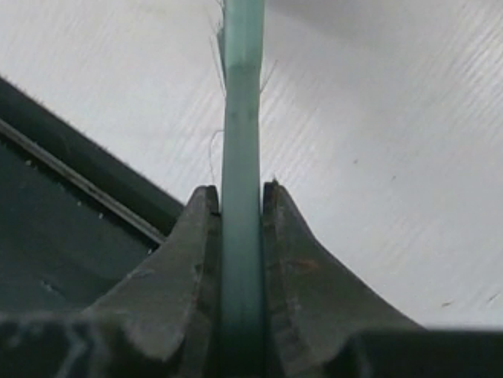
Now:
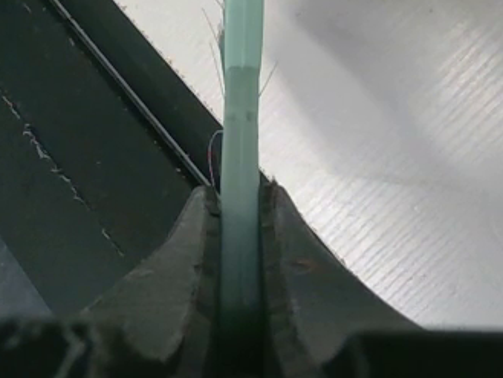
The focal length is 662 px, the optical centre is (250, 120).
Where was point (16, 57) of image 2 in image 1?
out of view
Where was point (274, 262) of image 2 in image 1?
on the gripper
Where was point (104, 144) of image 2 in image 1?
out of view
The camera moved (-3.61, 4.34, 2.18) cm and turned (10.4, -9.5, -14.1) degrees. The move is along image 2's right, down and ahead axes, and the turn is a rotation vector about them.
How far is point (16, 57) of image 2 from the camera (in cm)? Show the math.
In image 1: out of view, so can't triangulate
Depth by eye ≈ 42.1 cm
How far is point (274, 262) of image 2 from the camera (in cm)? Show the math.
In image 1: it moves with the camera, so can't triangulate
Depth by eye ≈ 9.7 cm
